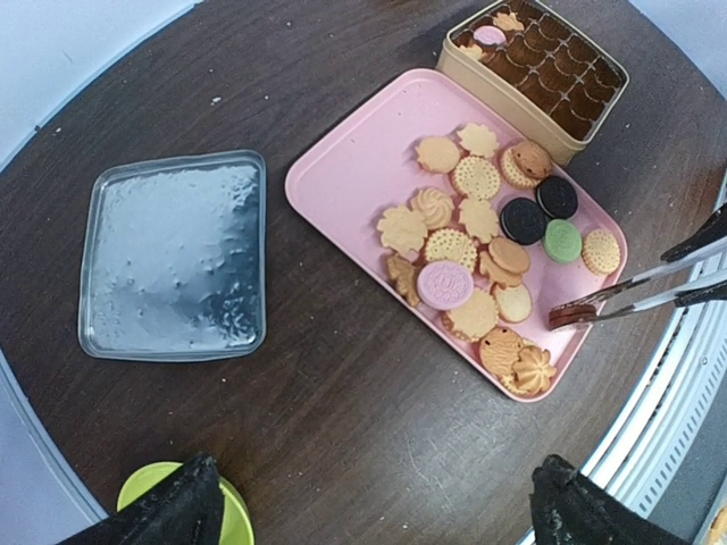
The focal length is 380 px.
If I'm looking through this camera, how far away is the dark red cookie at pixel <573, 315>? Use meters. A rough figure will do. 0.30 m
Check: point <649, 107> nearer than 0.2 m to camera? no
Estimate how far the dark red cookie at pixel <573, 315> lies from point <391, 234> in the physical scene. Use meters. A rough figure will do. 0.17 m
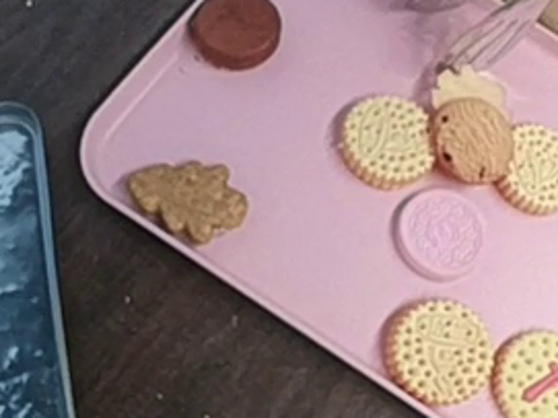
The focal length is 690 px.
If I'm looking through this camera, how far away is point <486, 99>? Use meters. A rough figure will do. 0.35 m
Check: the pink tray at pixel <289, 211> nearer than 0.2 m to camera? no
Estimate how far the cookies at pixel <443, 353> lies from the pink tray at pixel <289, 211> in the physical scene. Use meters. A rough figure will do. 0.10 m
